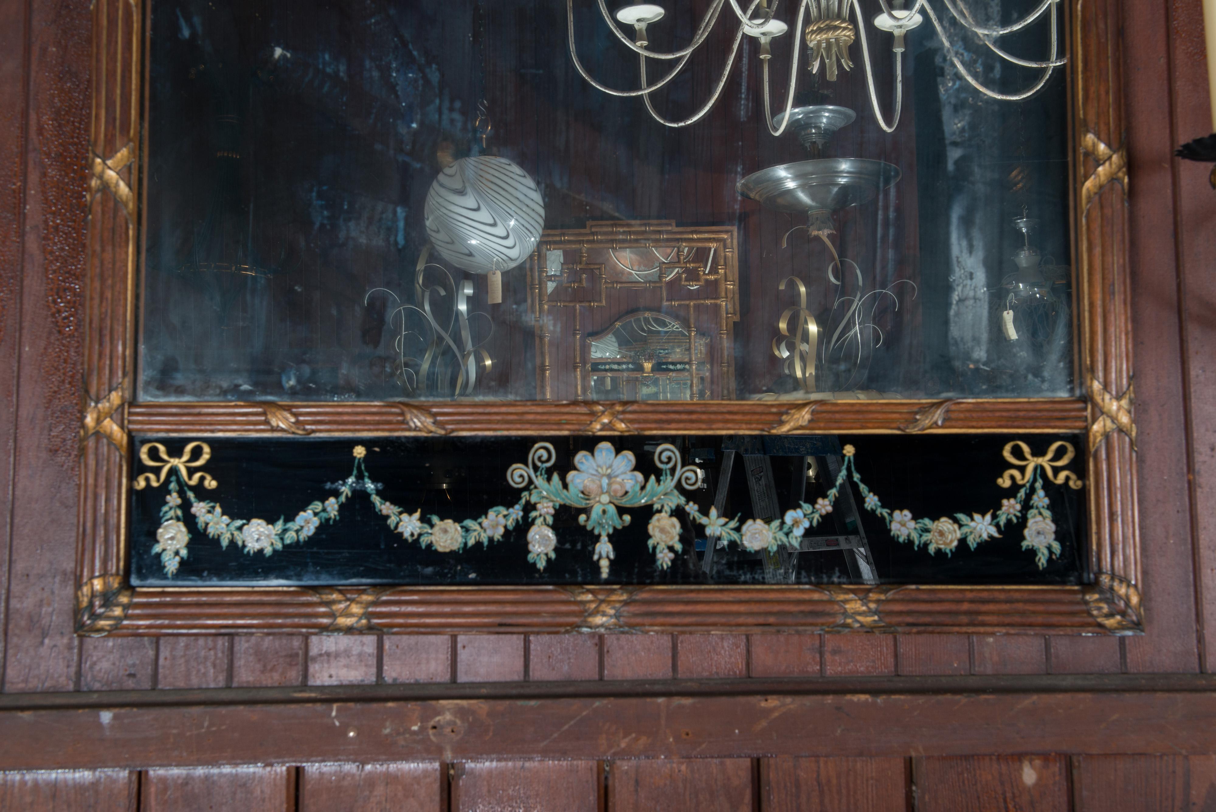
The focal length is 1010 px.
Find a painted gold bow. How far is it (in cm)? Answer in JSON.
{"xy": [1041, 462], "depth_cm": 117.1}
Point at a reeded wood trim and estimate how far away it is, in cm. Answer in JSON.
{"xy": [620, 608], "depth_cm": 115.5}
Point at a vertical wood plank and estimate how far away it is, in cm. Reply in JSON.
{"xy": [787, 655], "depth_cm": 116.5}
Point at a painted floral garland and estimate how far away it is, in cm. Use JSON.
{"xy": [602, 506], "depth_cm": 117.3}
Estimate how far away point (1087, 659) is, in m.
1.16
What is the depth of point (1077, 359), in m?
1.18
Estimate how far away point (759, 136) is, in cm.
119.7
